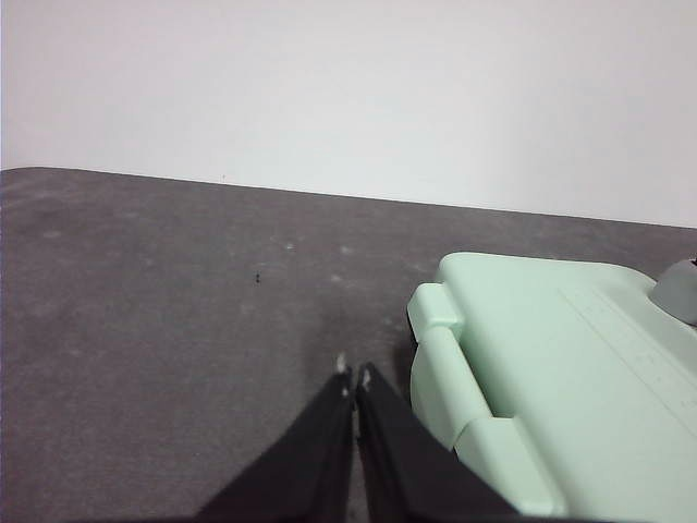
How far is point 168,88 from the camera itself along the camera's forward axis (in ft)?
2.094

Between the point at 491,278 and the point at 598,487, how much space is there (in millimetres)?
168

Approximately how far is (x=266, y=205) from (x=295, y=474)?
0.595 meters

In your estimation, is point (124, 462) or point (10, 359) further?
point (10, 359)

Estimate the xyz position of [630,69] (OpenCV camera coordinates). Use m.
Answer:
(0.378, -0.267, 0.687)

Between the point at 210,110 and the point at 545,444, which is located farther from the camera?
the point at 210,110

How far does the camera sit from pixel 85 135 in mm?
654

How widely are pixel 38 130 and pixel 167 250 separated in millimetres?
312

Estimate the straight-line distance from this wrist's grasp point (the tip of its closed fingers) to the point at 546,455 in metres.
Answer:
0.115

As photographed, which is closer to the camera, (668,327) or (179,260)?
(668,327)

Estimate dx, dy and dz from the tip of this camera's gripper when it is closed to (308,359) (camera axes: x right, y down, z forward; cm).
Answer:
(-3.7, 4.3, 24.6)

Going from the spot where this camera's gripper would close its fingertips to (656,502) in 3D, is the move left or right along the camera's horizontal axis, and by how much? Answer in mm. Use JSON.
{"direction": "right", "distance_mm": 106}

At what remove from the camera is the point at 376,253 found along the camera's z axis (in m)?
0.561

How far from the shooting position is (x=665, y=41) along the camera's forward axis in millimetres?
674

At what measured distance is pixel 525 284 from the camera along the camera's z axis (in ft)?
1.082

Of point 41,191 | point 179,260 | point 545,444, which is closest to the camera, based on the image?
point 545,444

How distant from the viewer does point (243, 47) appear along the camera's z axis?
62.6 cm

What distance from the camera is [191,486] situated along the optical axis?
0.851ft

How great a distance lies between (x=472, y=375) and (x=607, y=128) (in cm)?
61.3

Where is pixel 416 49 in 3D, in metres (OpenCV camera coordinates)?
(0.078, -0.278, 0.648)

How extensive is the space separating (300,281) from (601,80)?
20.68 inches

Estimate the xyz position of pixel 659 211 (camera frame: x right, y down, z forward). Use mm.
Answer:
(489, -81, 803)

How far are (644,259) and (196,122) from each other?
0.618 metres

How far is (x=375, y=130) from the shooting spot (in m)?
0.692

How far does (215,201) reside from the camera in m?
0.643

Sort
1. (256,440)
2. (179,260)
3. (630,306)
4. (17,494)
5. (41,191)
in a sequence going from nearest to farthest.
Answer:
(17,494), (256,440), (630,306), (179,260), (41,191)

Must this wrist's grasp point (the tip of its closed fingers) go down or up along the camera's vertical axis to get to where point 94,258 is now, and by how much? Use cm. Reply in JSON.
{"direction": "up", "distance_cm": 3.3}
